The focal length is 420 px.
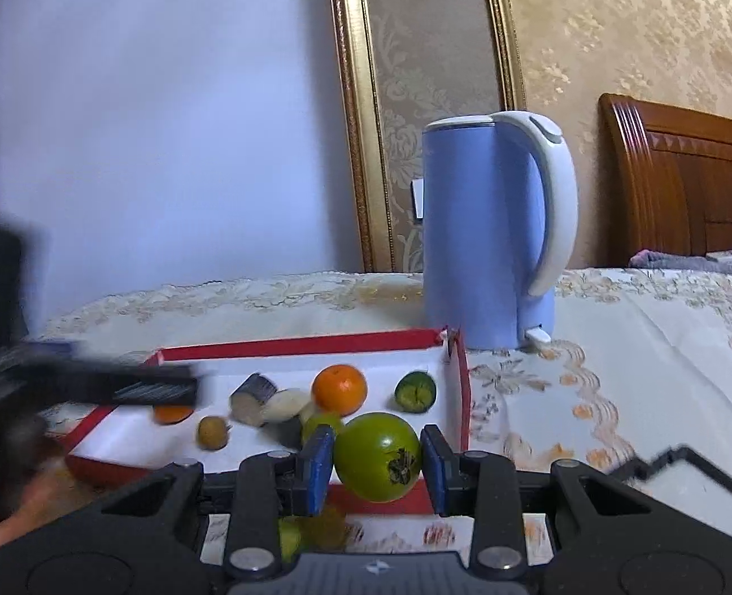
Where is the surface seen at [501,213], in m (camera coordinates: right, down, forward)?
(0.126, -0.080, 0.377)

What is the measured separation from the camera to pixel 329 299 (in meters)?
0.63

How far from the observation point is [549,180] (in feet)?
1.03

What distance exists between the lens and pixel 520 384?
342mm

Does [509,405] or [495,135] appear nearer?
[509,405]

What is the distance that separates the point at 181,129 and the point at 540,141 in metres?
0.98

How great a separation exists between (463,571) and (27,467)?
210mm

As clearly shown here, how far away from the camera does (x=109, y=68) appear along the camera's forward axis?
36.48 inches

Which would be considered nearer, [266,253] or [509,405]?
[509,405]

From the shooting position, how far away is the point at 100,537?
51 mm

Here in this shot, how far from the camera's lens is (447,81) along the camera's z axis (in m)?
0.86

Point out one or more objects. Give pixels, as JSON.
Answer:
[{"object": "red tray", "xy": [455, 376]}]

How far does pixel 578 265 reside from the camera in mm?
1005

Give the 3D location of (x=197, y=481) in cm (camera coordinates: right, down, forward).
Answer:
(-3.6, 3.9, 7.9)

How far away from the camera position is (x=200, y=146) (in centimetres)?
100.2

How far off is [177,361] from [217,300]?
0.918 ft

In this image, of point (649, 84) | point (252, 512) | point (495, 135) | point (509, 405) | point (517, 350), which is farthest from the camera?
point (649, 84)

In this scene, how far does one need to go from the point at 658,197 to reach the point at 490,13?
23.53 inches
